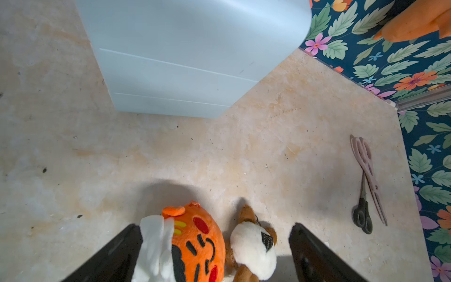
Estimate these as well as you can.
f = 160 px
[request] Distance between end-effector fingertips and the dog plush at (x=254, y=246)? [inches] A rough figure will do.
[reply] About 5in.
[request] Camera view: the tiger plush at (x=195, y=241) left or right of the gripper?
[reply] I'm going with left.
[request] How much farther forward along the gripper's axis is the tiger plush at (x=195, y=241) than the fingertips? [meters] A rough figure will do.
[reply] Estimated 0.03m.
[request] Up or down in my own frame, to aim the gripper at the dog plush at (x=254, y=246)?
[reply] You'd move down.
